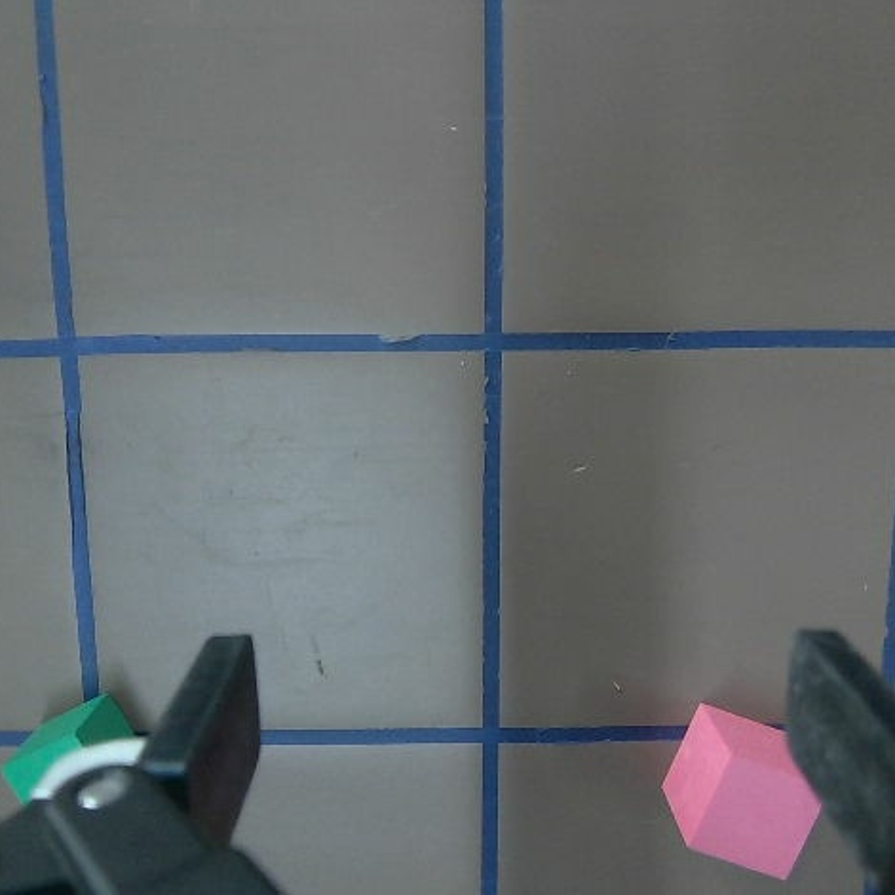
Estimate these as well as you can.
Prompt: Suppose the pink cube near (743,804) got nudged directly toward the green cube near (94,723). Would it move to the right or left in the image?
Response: left

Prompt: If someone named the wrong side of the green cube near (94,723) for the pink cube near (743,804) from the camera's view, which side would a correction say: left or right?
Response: right

